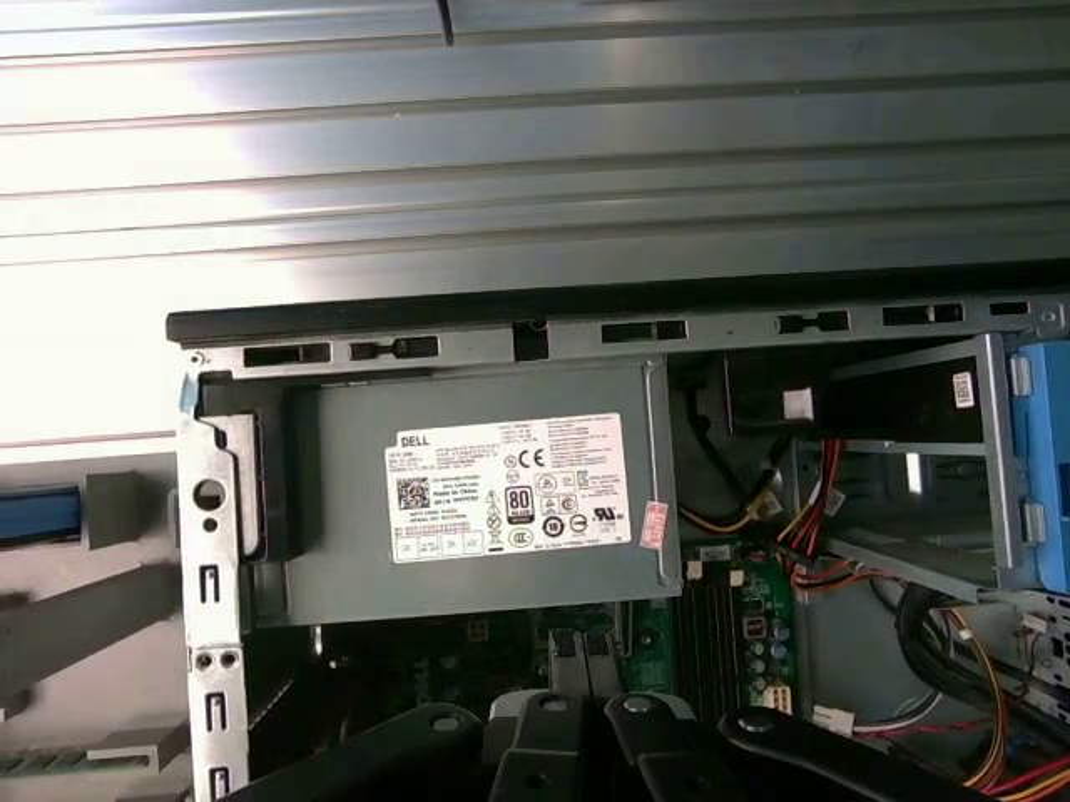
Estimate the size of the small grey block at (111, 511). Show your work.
Real size ~ 3.6 cm
Opposite edges: (109, 474), (113, 544)
Apparent size = sqrt((113 - 109)**2 + (544 - 474)**2) = 70 px
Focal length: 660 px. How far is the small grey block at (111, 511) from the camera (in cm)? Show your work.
Depth = focal length * real size / apparent size = 660 * 3.6 / 70 = 33.9 cm
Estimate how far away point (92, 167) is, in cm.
37.3
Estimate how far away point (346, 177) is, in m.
0.377
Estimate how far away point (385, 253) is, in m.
0.376
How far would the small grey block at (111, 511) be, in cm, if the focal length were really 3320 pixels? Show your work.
Depth = focal length * real size / apparent size = 3320 * 3.6 / 70 = 170.7 cm
